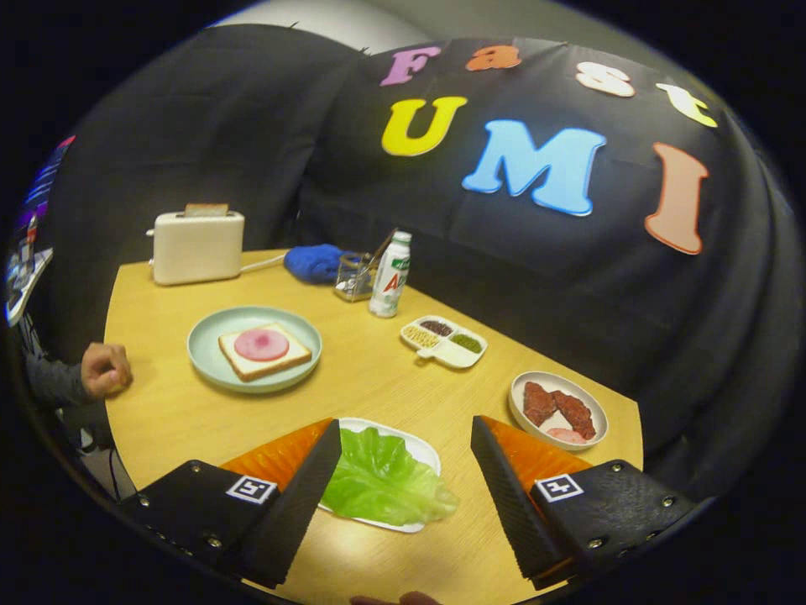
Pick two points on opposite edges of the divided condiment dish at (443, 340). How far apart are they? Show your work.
Real span ≈ 15.5 cm
Edges: (406, 325), (479, 360)
Apparent span = √((479 − 406)² + (360 − 325)²) = 81 px
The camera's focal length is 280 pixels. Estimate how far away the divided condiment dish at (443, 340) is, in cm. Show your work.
Distance from the camera = focal length × real span ÷ apparent span = 280 × 15.5 ÷ 81 = 53.6 cm
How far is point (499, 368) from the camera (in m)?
0.47
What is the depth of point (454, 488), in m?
0.22
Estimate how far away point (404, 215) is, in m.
0.80
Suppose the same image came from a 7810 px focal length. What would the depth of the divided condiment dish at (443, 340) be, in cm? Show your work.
Distance from the camera = focal length × real span ÷ apparent span = 7810 × 15.5 ÷ 81 = 1494.5 cm
